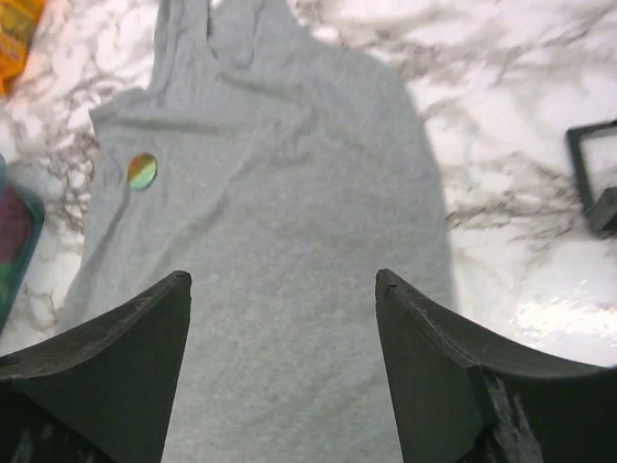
Q1. Estimate how far from the lens the brooch located at 143,171 is.
A1. 49.9 cm

Q2. How much distance separates the camera from the point at 185,45?
A2. 52.9 cm

Q3. From the camera's point of view, is the point at 131,14 or the point at 337,19 farther away?
A3. the point at 131,14

Q4. Estimate the true distance between the brooch located at 143,171 and the point at 337,19.
A4. 27.5 cm

Q5. What's the distance from my viewpoint to the point at 536,54?
A5. 35.7 cm

Q6. Estimate depth: the point at 582,98.
A6. 33.4 cm

